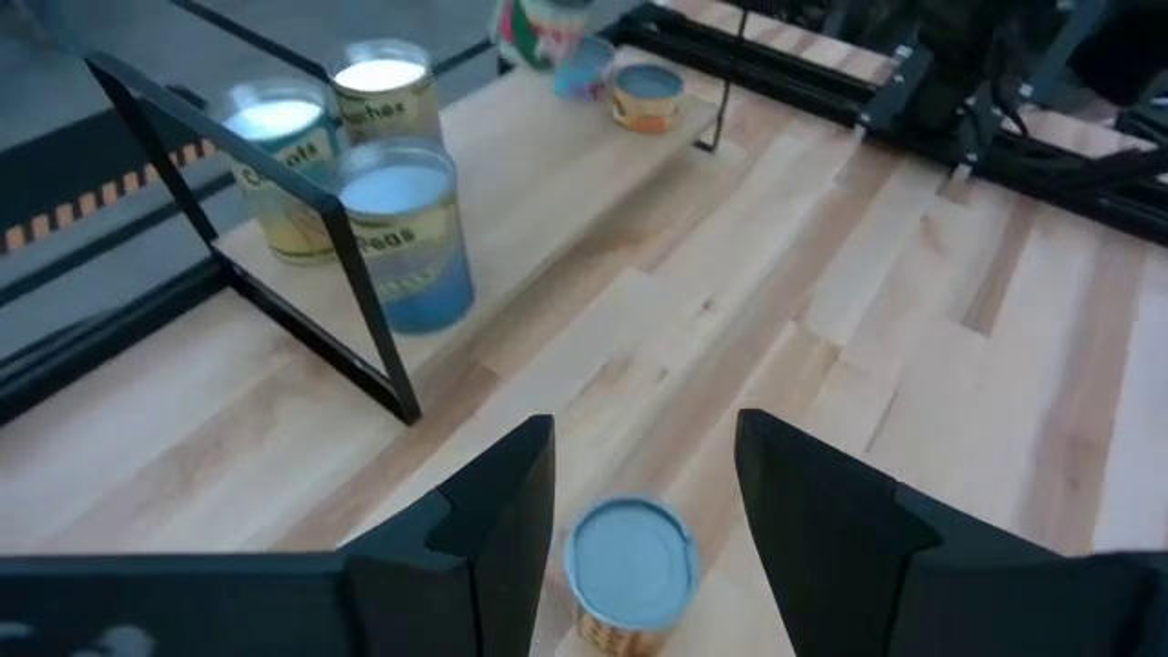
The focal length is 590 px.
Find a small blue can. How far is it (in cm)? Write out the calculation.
Pixel: (586, 64)
Opposite edges: (575, 97), (593, 37)
Size in pixels = sqrt((593 - 575)^2 + (97 - 37)^2) = 63 px
Actual size: about 6.3 cm
Distance from the camera = focal length * actual size / size in pixels = 590 * 6.3 / 63 = 59.0 cm
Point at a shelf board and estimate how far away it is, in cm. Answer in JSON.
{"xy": [553, 163], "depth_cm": 49.9}
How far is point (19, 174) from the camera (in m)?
1.89
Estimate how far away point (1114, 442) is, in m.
0.40
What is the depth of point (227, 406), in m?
0.39
